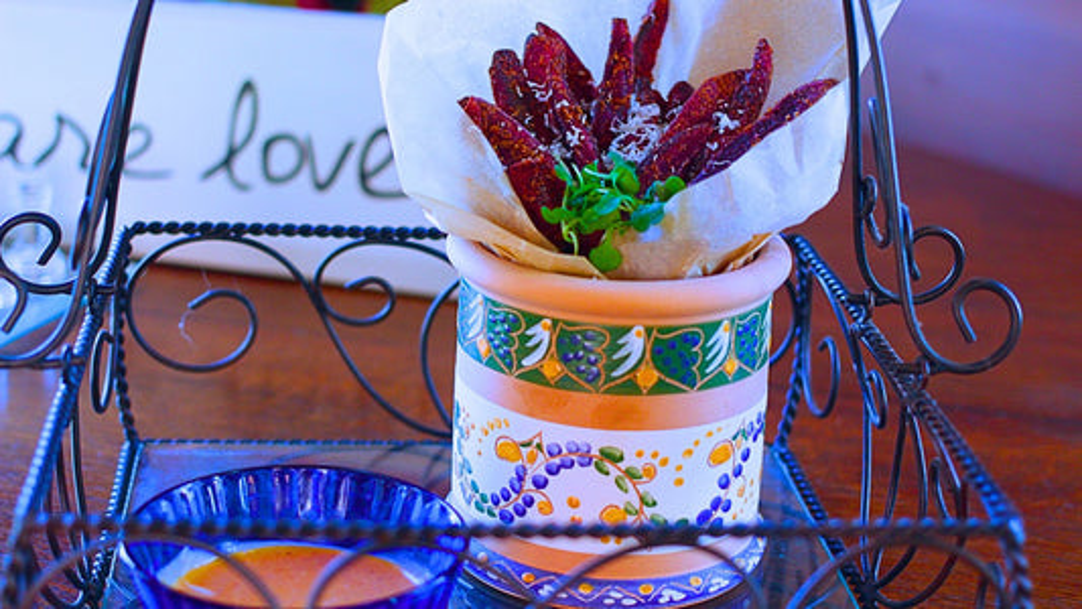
Operator: how wide the green microgreen sprout is? Use a full sentence.
Robot: A gripper closing on the green microgreen sprout needs an opening of about 0.046 m.
Operator: distance camera the green microgreen sprout
Use a full sentence.
Robot: From where the picture was taken, the green microgreen sprout is about 0.584 m away.
